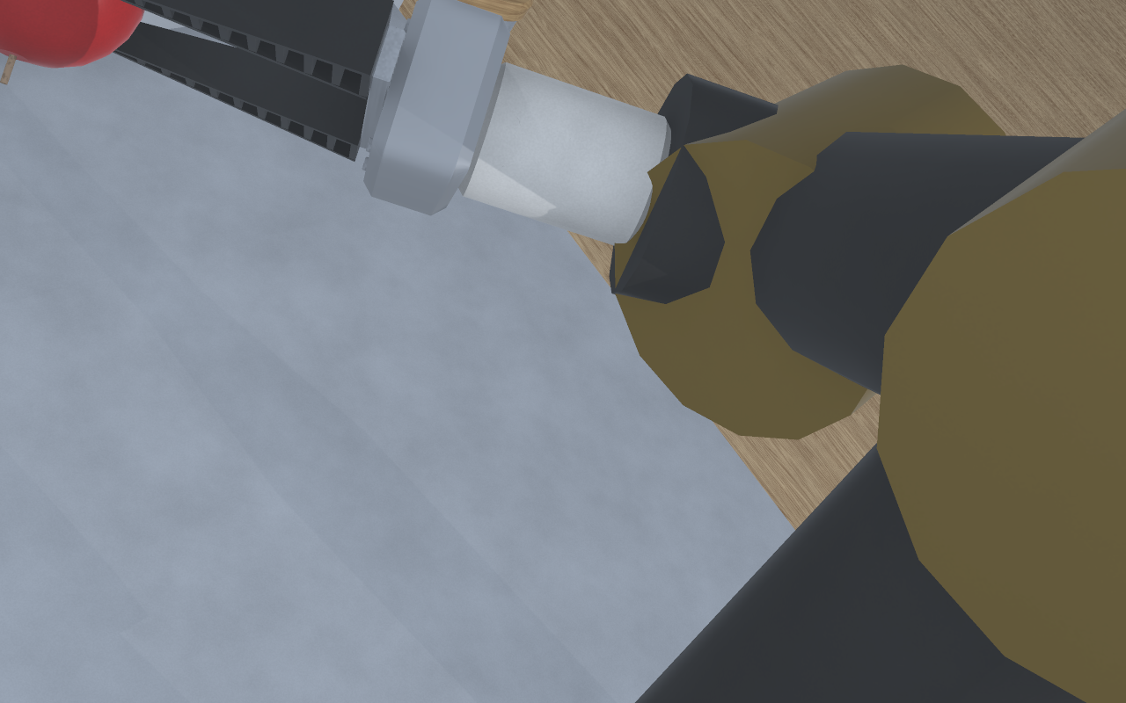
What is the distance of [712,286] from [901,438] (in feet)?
0.742

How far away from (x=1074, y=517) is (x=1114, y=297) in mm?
44

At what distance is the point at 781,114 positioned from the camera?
504mm

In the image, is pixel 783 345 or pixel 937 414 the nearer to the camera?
pixel 937 414

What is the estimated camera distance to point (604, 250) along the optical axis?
2.293 metres

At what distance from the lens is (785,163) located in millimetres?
465

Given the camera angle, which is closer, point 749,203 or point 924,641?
point 924,641

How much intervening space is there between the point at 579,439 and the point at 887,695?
0.544 meters

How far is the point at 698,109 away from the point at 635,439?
41.8cm

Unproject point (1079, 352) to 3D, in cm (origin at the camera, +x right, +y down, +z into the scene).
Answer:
(9.0, 0.0, 25.0)

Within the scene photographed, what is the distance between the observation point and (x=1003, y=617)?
27.9cm

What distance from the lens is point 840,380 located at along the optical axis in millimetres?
482

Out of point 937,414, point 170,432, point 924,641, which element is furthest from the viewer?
point 170,432

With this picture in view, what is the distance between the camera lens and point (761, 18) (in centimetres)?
298.4

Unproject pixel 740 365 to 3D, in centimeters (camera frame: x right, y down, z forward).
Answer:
(6.2, 0.5, 50.6)

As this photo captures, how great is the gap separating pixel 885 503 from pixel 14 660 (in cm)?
44.4

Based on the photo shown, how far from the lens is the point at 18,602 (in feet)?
2.103

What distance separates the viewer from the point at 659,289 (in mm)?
509

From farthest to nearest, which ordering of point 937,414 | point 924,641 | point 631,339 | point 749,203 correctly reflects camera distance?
point 631,339, point 749,203, point 924,641, point 937,414

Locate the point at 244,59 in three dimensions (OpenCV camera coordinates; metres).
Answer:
(-0.120, -0.110, 0.540)

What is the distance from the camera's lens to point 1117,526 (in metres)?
0.257

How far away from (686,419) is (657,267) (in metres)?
0.433

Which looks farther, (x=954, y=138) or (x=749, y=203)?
(x=749, y=203)
